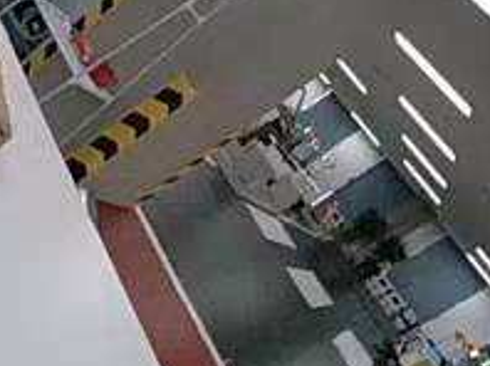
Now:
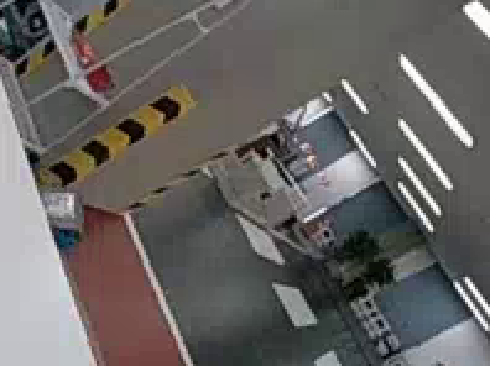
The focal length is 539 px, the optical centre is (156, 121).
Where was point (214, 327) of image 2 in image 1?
[233, 313]
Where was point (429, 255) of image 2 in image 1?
[439, 229]
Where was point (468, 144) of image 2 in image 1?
[468, 114]
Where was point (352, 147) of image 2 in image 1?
[354, 128]
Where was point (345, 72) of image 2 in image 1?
[341, 51]
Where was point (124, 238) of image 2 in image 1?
[138, 231]
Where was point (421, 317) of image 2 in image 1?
[436, 291]
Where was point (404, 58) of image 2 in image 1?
[398, 33]
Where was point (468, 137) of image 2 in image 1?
[467, 107]
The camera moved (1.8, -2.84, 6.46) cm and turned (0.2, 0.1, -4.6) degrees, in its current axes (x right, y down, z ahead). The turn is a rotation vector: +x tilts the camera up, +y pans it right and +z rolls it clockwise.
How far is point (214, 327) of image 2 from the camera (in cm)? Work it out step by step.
Match in image 1: (233, 313)
Lens distortion: small
Corrected for the turn = (233, 313) rotated by (-0.2, -0.1, 4.6) degrees = (216, 321)
Shift in y = 321 - 327 = -6 px, too small to triangulate
Estimated depth ~ 364.7 cm
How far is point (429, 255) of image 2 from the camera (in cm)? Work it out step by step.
Match in image 1: (439, 229)
Lens distortion: small
Corrected for the turn = (439, 229) rotated by (-0.2, -0.1, 4.6) degrees = (428, 253)
Shift in y = 253 - 255 = -2 px, too small to triangulate
Estimated depth ~ 1361.9 cm
